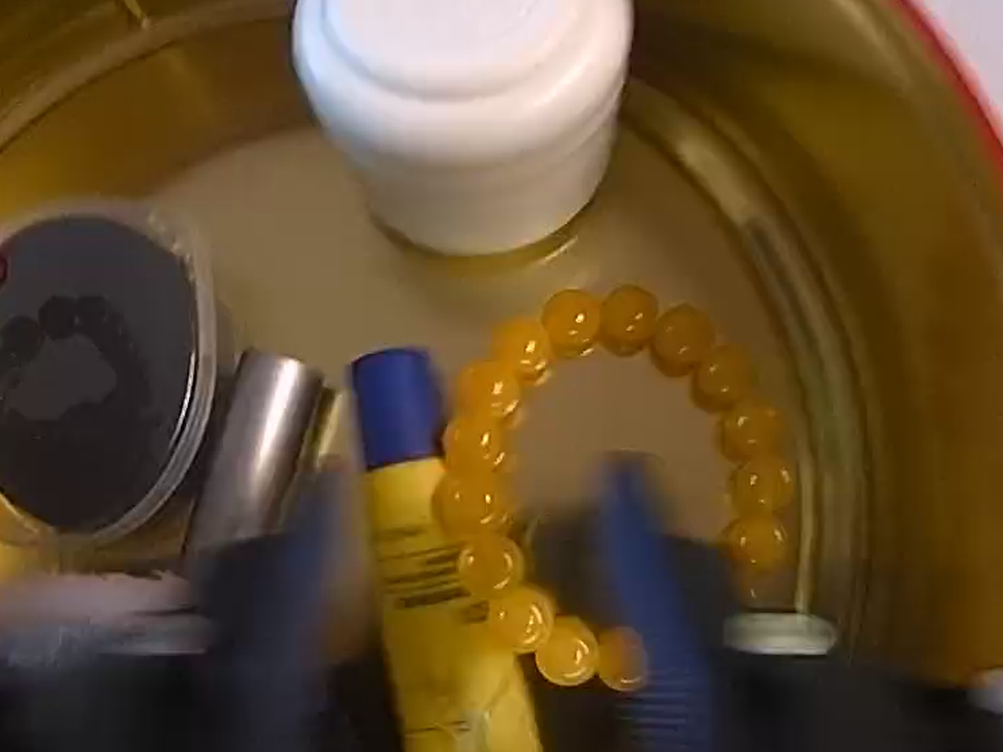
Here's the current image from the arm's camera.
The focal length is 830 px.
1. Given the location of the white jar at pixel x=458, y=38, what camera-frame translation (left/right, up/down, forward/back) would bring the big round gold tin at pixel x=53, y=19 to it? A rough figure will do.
right by 0.11 metres / down by 0.03 metres / back by 0.06 metres
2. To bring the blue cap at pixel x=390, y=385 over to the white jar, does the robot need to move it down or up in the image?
up
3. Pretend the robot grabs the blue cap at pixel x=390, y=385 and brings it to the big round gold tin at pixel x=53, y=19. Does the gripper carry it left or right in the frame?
left
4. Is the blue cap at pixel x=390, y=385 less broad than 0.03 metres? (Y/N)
Y
